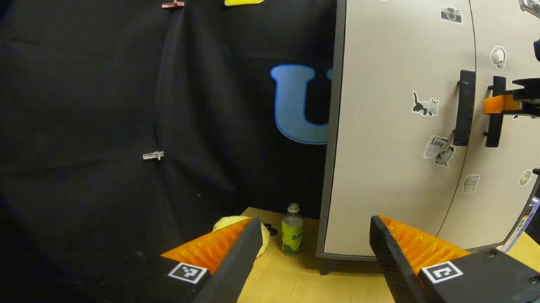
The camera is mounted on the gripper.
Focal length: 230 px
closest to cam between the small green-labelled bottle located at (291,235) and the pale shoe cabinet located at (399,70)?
The pale shoe cabinet

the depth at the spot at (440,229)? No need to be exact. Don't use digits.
Fifteen inches

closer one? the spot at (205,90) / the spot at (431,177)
The spot at (431,177)

